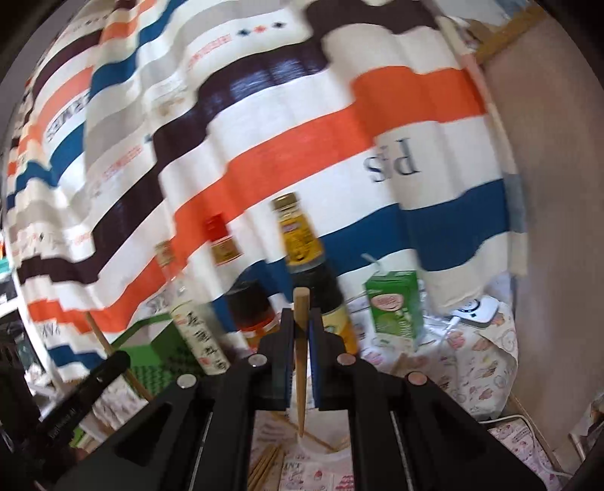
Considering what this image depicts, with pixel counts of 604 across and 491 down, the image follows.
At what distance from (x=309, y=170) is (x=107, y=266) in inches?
15.29

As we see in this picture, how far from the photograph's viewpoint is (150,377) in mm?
292

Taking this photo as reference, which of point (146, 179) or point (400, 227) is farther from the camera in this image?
point (146, 179)

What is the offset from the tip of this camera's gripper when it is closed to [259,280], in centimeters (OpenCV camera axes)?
(-5.8, -0.1, 18.9)

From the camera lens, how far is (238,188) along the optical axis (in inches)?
11.11

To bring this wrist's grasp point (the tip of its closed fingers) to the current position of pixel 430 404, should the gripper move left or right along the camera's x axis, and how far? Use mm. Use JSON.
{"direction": "right", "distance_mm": 37}

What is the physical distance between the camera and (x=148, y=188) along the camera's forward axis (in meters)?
0.336

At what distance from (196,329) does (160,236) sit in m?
0.184

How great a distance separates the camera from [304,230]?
0.855ft

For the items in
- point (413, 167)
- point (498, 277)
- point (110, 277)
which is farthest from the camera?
point (110, 277)

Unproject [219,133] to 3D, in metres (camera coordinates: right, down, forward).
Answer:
(-0.103, -0.156, 0.254)

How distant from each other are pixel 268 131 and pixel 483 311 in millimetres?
375

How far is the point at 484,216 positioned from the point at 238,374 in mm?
277

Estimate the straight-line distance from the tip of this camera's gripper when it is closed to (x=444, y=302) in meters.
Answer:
0.168

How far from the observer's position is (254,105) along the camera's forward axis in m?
0.237

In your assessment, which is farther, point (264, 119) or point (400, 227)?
point (400, 227)

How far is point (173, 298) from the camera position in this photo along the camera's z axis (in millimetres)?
309

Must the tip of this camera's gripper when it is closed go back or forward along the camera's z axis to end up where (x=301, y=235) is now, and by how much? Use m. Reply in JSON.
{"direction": "forward", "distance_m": 0.130}

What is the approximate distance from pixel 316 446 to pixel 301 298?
0.249 m

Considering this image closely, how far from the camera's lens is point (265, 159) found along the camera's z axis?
26.2cm

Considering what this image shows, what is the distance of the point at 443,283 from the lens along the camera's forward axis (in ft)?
0.655

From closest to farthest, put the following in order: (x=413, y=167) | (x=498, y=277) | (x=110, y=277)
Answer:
(x=413, y=167) < (x=498, y=277) < (x=110, y=277)

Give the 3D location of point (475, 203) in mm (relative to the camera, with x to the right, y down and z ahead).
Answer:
(193, -58, 197)

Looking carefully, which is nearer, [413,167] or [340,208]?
[413,167]

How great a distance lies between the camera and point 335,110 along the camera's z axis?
25.1 centimetres

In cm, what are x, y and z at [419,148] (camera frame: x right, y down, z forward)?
(10.5, -9.4, 17.0)

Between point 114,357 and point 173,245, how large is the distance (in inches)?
8.64
